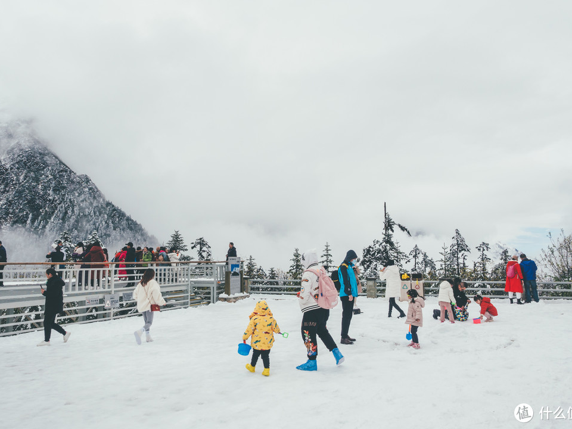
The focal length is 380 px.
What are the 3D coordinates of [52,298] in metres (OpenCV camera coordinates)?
(-5.39, 1.92, 8.85)

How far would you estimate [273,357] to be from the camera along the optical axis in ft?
25.5

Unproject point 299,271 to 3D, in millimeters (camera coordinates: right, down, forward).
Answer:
(1386, 5766, 38579)

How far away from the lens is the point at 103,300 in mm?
13381

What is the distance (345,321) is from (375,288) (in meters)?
12.3

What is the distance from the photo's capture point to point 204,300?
19078 millimetres

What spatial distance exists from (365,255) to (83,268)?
2627 centimetres

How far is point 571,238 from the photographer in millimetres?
24273

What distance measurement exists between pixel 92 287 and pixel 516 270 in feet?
54.9

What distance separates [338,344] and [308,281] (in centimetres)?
308

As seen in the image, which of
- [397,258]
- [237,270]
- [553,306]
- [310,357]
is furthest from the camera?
[397,258]

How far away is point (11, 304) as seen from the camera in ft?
34.3

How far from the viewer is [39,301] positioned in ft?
37.0

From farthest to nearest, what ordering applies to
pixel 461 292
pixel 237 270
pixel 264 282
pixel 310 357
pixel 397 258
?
pixel 397 258 > pixel 264 282 > pixel 237 270 > pixel 461 292 > pixel 310 357

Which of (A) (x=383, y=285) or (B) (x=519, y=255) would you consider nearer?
(B) (x=519, y=255)

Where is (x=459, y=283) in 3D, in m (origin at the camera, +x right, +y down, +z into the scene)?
(5.43, 2.17, 11.77)

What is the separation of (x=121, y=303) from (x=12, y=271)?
4.51 metres

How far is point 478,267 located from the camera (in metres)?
27.8

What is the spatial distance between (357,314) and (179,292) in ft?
26.9

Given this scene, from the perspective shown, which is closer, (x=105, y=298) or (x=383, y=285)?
(x=105, y=298)

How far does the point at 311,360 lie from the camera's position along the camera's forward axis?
666 centimetres

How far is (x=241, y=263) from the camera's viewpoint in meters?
19.8

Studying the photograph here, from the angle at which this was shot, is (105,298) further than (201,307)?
No
